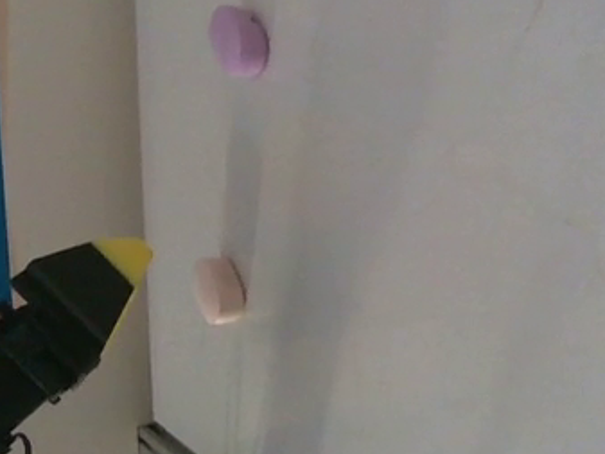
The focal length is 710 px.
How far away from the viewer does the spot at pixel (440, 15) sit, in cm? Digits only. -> 36.6
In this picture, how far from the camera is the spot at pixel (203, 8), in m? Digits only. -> 0.626
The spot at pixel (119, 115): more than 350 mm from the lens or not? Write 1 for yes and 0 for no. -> 1
